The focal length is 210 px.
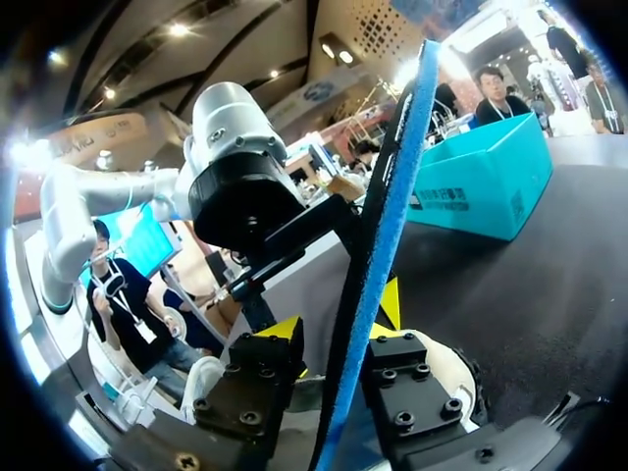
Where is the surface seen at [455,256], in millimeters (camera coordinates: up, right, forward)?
(-25, 210, 294)

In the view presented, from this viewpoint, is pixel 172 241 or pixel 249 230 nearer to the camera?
pixel 249 230

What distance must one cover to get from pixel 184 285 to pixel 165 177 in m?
3.497

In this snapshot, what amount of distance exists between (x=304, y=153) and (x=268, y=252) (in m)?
6.855

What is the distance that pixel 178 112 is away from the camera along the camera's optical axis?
12.895 feet

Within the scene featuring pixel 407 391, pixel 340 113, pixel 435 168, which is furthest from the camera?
pixel 340 113

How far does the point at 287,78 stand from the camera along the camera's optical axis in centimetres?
501.3

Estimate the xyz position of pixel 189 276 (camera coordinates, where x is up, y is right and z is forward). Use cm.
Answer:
(-66.3, -262.4, 324.6)

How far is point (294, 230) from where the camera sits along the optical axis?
16.0 centimetres

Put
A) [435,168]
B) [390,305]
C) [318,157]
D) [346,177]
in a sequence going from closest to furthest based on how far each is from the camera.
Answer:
1. [390,305]
2. [435,168]
3. [346,177]
4. [318,157]

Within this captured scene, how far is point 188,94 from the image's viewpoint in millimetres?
3661

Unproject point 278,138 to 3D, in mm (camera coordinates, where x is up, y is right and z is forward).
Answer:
(106, -52, 191)

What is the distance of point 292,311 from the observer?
1.574 ft

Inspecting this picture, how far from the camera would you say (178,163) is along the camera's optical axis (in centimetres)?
395.8

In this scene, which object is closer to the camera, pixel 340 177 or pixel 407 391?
pixel 407 391

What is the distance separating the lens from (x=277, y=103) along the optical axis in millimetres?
5513

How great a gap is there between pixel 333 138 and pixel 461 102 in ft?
13.834

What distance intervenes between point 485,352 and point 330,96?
6.838 metres

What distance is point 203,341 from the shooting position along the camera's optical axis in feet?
4.285

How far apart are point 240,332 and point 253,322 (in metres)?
0.463

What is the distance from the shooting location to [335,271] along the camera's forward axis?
0.557 m

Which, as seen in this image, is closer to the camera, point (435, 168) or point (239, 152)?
point (239, 152)

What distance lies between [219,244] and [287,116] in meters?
6.956
